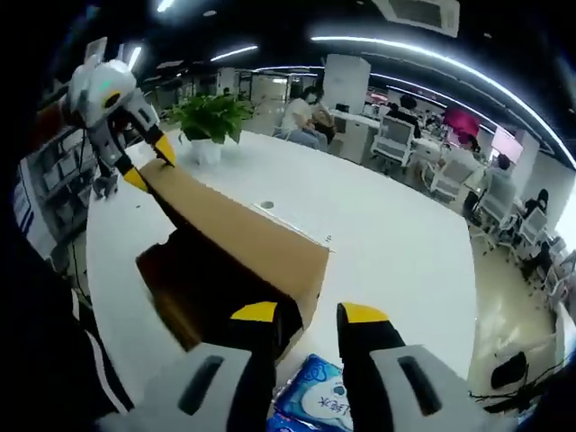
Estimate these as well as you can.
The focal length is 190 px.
Input: Estimate depth: the point at (x=315, y=378). Report lengths in centimetres. Just the number.
Output: 19.1
Input: The point at (x=398, y=267) — depth, in centimetres? Just the number.
Output: 42.5
Input: Say the depth of the point at (x=191, y=219). Report lengths in centimetres. Just the number.
Output: 13.7
Input: need distance the point at (x=252, y=263) to the point at (x=423, y=84)
Report lengths in centimetres. Just the number.
Output: 511.5
Input: Does the point at (x=327, y=128) fall at a range of less than 500 cm from the camera? Reply YES or NO.
Output: YES.
Input: What's the as-the-crow-flies distance from the point at (x=407, y=261) to the point at (x=398, y=267), in centimetres? Just the number.
Output: 4.4
Input: Compute the depth of the point at (x=423, y=84) in camera coordinates. Report lengths in centimetres. Just the number.
Output: 282.1
Input: Going by depth from the camera, is the point at (x=407, y=261) the nearer one relative to the point at (x=252, y=263)? Reply YES or NO.
Output: NO.
